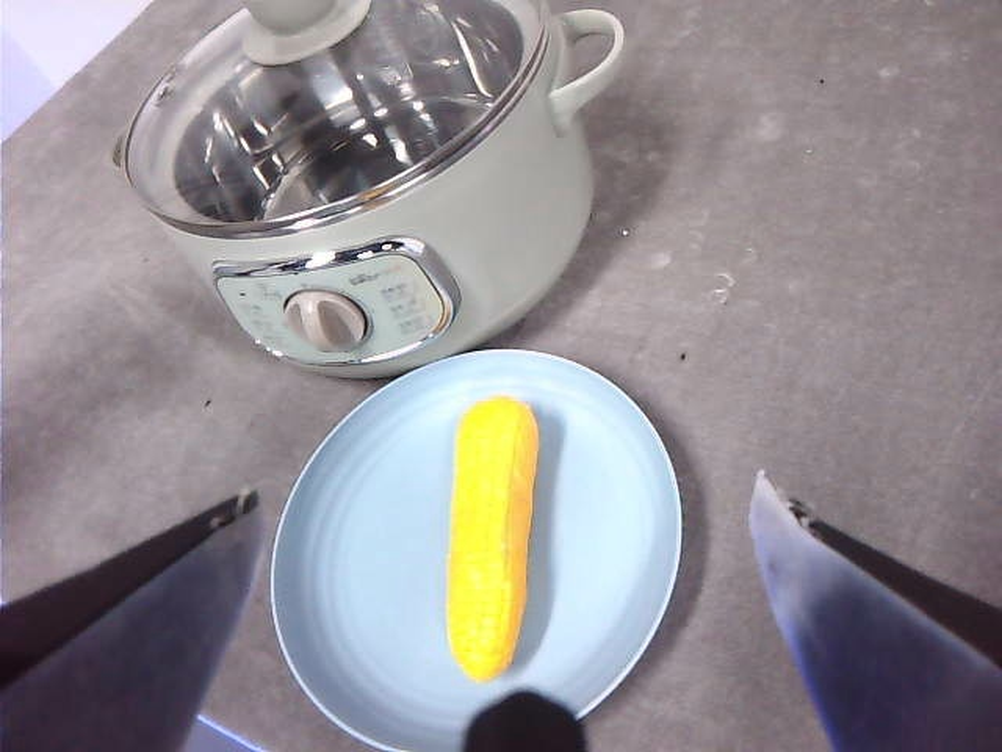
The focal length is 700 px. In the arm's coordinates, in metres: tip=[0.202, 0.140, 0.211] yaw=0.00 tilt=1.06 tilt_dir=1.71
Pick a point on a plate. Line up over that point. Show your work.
Plate: pixel (609, 517)
Going straight down, the gripper lands at: (621, 742)
Gap right in the picture ≈ 0.004 m
Gap up in the picture ≈ 0.094 m
Picture right, in the arm's axes = (cos(yaw), sin(yaw)) = (cos(0.00), sin(0.00)) = (1.000, 0.000)
Picture up, in the arm's axes = (-sin(yaw), cos(yaw)) = (0.000, 1.000)
Move = gap right × picture right + gap up × picture up = 0.004 × (1.000, 0.000) + 0.094 × (0.000, 1.000) = (0.004, 0.094) m
New position = tip + move = (0.202, 0.140) + (0.004, 0.094) = (0.206, 0.234) m
Distance to move = √(0.004² + 0.094²) = 0.094 m
Lined up already (within 0.02 m)? 0.094 ≥ 0.02, so no
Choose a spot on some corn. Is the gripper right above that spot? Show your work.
Corn: pixel (490, 533)
Going straight down, the gripper lands at: (621, 742)
Gap right in the picture ≈ -0.047 m
Gap up in the picture ≈ 0.078 m
Picture right, in the arm's axes = (cos(yaw), sin(yaw)) = (cos(0.00), sin(0.00)) = (1.000, 0.000)
Picture up, in the arm's axes = (-sin(yaw), cos(yaw)) = (0.000, 1.000)
Move = gap right × picture right + gap up × picture up = -0.047 × (1.000, 0.000) + 0.078 × (0.000, 1.000) = (-0.047, 0.078) m
New position = tip + move = (0.202, 0.140) + (-0.047, 0.078) = (0.155, 0.218) m
Distance to move = √((-0.047)² + 0.078²) = 0.091 m
Lined up (within 0.02 m)? 0.091 ≥ 0.02, so no
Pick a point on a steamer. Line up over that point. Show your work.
Steamer: pixel (517, 204)
Going straight down, the gripper lands at: (621, 742)
Gap right in the picture ≈ -0.022 m
Gap up in the picture ≈ 0.223 m
Picture right, in the arm's axes = (cos(yaw), sin(yaw)) = (cos(0.00), sin(0.00)) = (1.000, 0.000)
Picture up, in the arm's axes = (-sin(yaw), cos(yaw)) = (0.000, 1.000)
Move = gap right × picture right + gap up × picture up = -0.022 × (1.000, 0.000) + 0.223 × (0.000, 1.000) = (-0.022, 0.223) m
New position = tip + move = (0.202, 0.140) + (-0.022, 0.223) = (0.180, 0.363) m
Distance to move = √((-0.022)² + 0.223²) = 0.224 m
Lined up already (within 0.02 m)? 0.224 ≥ 0.02, so no
